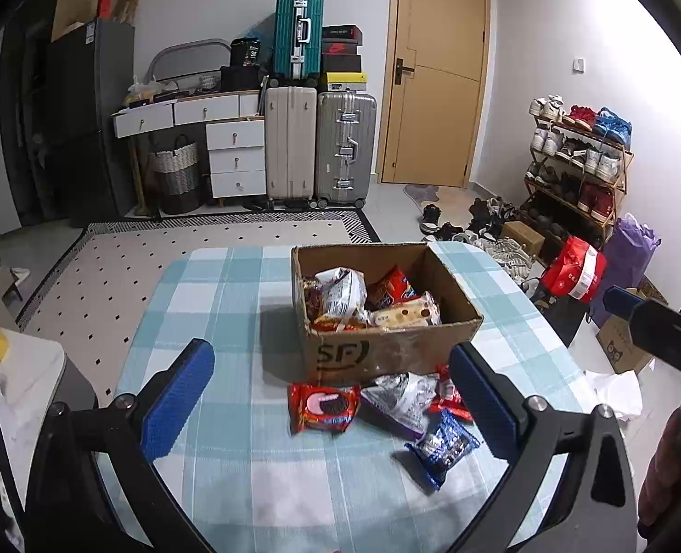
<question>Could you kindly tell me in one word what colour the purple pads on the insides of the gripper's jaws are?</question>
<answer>Blue</answer>
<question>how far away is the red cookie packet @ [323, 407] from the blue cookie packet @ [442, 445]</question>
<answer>Roughly 6.6 in.</answer>
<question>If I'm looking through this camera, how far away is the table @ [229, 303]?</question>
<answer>Roughly 20.3 in.</answer>
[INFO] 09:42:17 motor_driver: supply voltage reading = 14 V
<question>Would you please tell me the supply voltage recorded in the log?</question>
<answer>It was 14 V.</answer>
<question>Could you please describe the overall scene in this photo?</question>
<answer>A table with a checked cloth stands in a room, holding an open box of wrapped snacks with a few more packets in front of it. Two dark gripper arms reach in from the lower edge. Behind the table are suitcases, a set of drawers, a closed door and a rack full of shoes.</answer>
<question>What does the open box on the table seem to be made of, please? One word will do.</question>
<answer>Cardboard</answer>
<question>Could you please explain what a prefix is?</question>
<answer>A prefix is a group of letters added to the start of a word to change its meaning, such as "un" in "unhappy".</answer>
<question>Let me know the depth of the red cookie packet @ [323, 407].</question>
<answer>Roughly 13.6 in.</answer>
